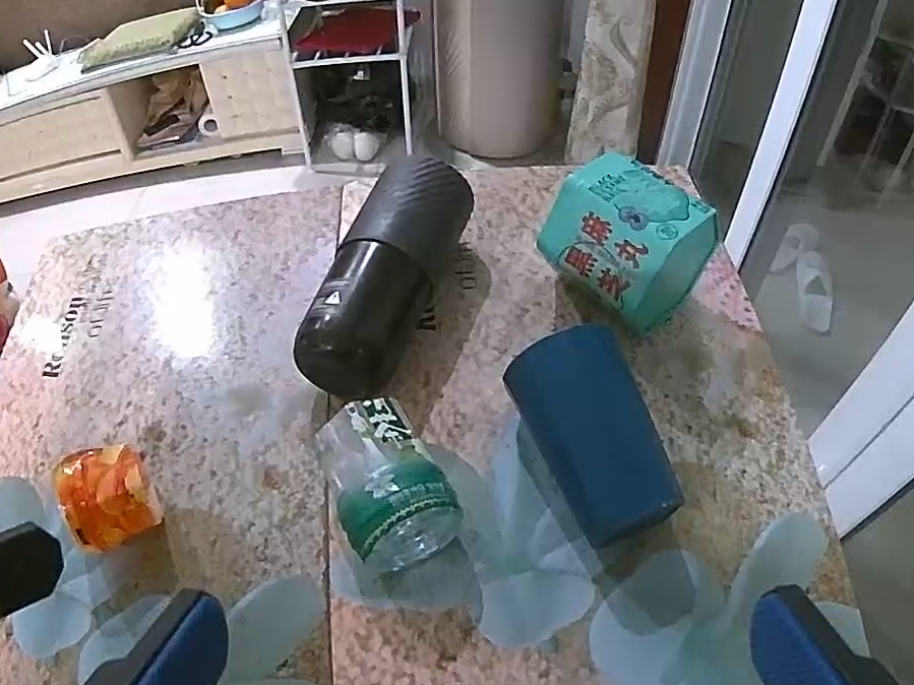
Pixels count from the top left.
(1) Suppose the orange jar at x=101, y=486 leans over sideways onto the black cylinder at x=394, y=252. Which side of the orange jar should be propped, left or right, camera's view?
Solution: right
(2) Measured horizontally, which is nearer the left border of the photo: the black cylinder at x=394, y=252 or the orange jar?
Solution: the orange jar
